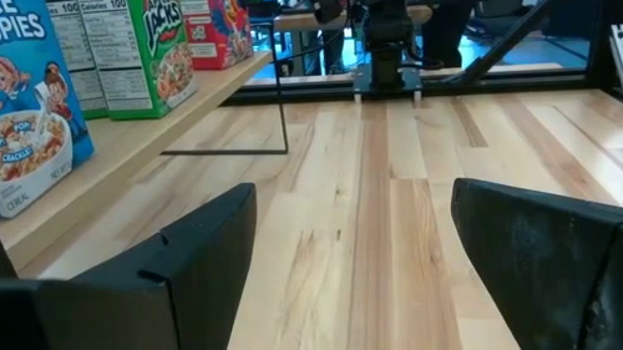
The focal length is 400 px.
Input: How far is the blue cereal box at [0, 130] in front of your fingers, counting only the gripper's forward direction? (Unit: millimetres) Tell me briefly.
Output: Approximately 77 mm.
Input: lateral offset of the blue cereal box at [0, 130] from the gripper fingers? (Unit: millimetres) Tell me briefly.
Output: That's 157 mm to the left.
